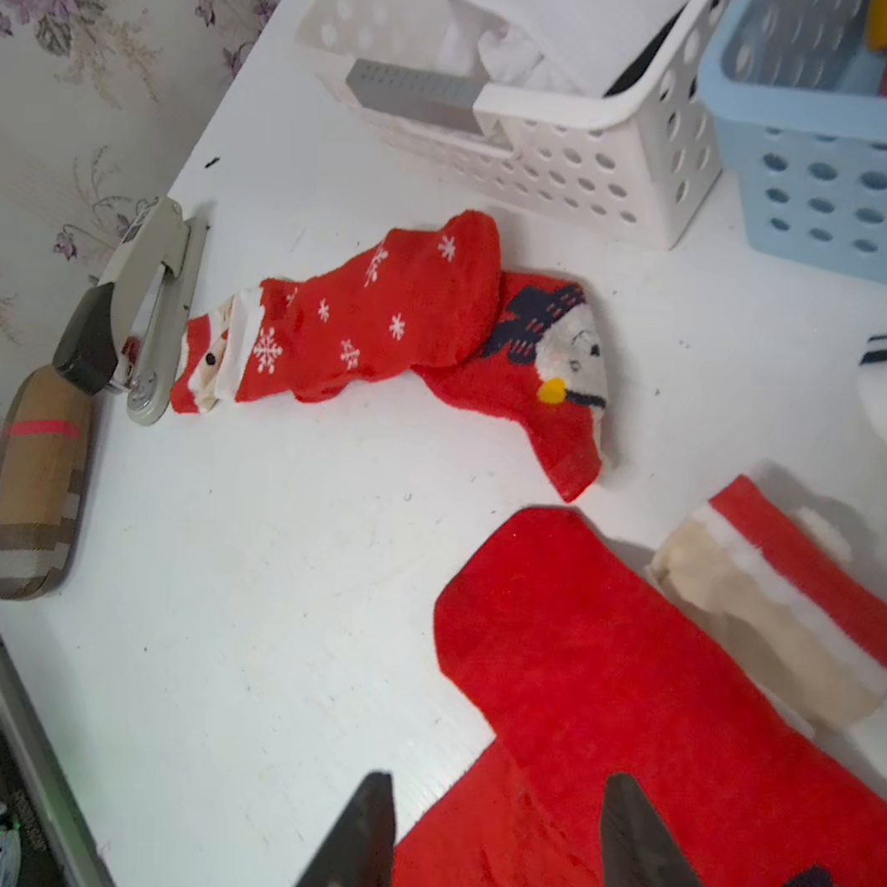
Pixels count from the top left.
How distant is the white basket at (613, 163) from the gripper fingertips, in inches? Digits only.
7.8

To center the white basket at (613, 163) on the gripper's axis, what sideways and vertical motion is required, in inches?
1.7 to the right, 3.7 up

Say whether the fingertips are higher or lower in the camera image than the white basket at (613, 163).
lower

